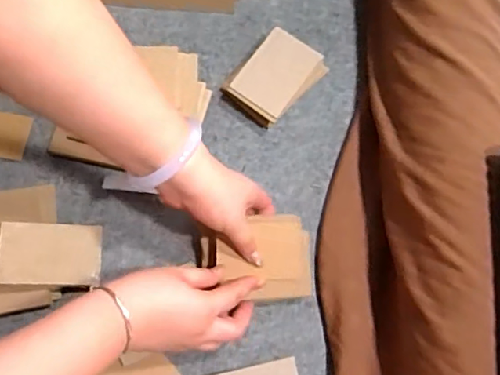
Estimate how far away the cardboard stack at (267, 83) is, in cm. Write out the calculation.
Edges: (305, 43), (244, 112)
Actual size: about 11.0 cm
Size in the image = sqrt((305 - 244)^2 + (112 - 43)^2) = 92 px
Focal length: about 540 px
Depth = focal length * actual size / size in the image = 540 * 11.0 / 92 = 64.6 cm
